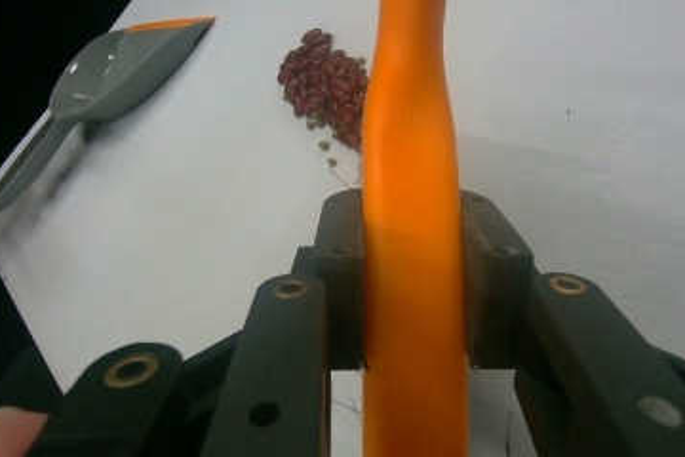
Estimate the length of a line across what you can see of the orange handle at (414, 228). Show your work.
Actual size ≈ 2.1 cm
Opposite edges: (366, 228), (459, 228)
Size in pixels = 459 - 366 = 93 px
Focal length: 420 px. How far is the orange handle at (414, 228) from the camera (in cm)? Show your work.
Distance from the camera = focal length · actual size / size in pixels = 420 · 2.1 / 93 = 9.5 cm
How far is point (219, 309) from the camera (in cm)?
22.6
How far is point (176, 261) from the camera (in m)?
0.264
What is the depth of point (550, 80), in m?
0.190
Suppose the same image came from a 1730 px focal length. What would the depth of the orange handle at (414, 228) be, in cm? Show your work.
Distance from the camera = focal length · actual size / size in pixels = 1730 · 2.1 / 93 = 39.1 cm
